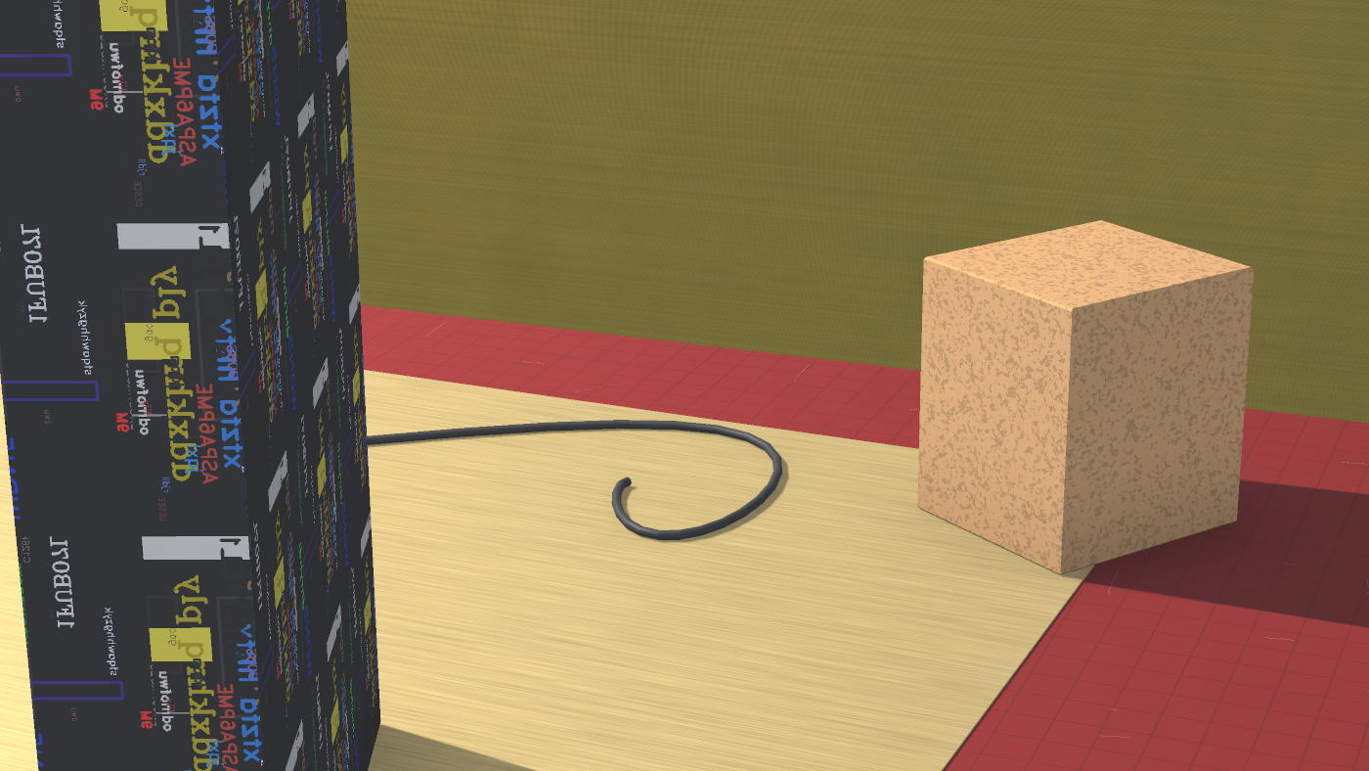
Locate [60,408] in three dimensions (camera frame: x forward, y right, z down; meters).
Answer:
(0.577, -0.138, 0.005)

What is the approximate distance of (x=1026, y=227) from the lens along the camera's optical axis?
134.4 centimetres

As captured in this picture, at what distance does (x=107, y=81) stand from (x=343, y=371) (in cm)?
19.8

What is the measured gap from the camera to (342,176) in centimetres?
73.9

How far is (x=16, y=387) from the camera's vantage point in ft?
1.887

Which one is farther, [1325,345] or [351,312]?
[1325,345]

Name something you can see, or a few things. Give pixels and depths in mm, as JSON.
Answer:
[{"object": "box", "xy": [1082, 392], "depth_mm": 910}]

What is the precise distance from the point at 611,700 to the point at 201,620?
262 mm

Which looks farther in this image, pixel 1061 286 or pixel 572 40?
pixel 572 40

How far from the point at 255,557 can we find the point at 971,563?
400 mm

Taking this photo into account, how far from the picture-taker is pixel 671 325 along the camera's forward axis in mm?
1437

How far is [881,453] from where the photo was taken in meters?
1.048

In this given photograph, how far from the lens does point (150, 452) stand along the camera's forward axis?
580 millimetres

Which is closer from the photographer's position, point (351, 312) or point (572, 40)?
point (351, 312)

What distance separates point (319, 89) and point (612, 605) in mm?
273

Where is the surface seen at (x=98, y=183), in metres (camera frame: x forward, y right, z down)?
(0.560, -0.126, -0.043)

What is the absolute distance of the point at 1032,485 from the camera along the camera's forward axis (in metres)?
0.932

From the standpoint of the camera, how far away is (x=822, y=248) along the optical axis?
1.389m
